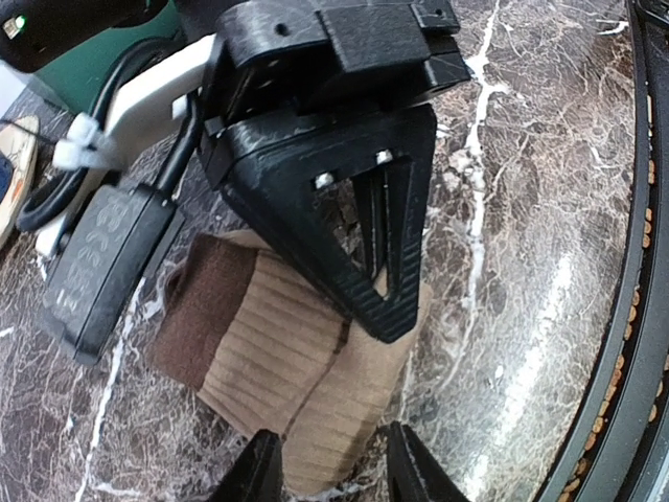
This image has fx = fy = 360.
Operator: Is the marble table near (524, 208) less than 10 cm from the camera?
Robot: no
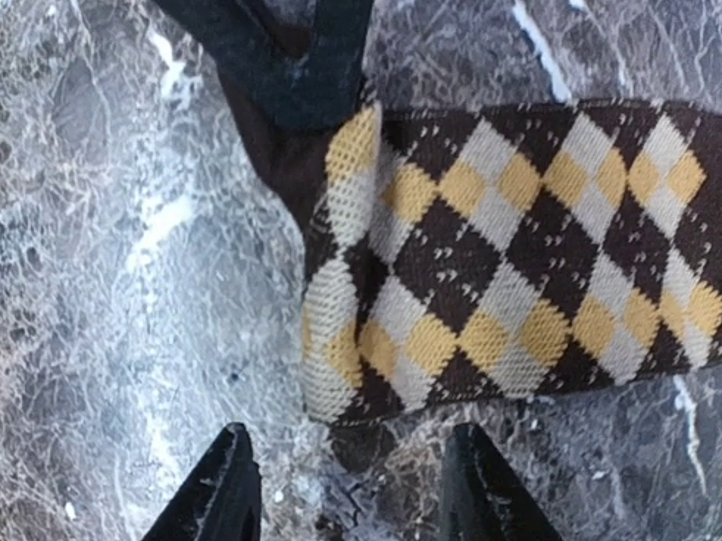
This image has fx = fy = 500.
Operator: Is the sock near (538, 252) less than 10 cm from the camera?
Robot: no
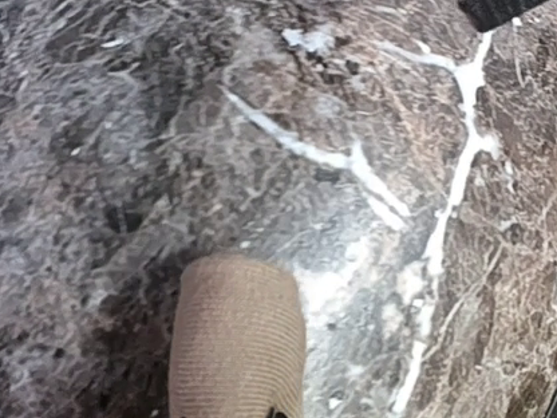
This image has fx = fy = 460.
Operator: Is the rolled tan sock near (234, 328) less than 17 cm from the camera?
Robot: yes
